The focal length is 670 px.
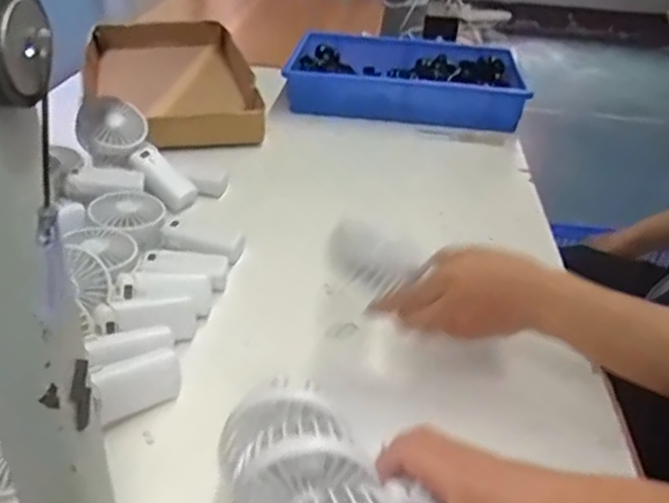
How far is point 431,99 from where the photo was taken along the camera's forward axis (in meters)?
1.127

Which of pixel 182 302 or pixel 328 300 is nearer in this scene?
pixel 182 302

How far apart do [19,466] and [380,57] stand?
111.9cm

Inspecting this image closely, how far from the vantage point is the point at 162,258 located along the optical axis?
2.355 feet

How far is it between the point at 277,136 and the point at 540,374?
0.593 meters

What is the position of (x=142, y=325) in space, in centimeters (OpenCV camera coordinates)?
(-17.6, 6.8, 61.1)

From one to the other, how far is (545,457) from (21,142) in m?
0.503

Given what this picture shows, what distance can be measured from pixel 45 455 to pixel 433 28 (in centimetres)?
142.1

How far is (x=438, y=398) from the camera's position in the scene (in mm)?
633

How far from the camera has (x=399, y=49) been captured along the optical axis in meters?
1.328

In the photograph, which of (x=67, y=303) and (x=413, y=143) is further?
(x=413, y=143)

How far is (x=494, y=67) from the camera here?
50.68 inches

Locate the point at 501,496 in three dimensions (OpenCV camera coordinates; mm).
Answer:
(96, 141, 386)

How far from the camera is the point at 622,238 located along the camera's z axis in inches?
45.79

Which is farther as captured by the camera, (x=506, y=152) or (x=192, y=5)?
(x=192, y=5)

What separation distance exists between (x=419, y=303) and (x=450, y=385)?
101mm

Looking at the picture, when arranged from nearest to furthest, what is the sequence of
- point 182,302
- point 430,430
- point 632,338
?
point 430,430, point 632,338, point 182,302

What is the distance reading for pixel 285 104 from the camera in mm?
1134

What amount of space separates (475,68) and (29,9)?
3.755 feet

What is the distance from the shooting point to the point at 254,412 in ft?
1.395

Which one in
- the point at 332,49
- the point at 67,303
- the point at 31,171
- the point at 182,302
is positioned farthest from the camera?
the point at 332,49

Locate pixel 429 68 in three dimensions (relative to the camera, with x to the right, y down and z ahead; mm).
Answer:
(179, -345, 1260)

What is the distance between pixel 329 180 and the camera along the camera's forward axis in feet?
3.386
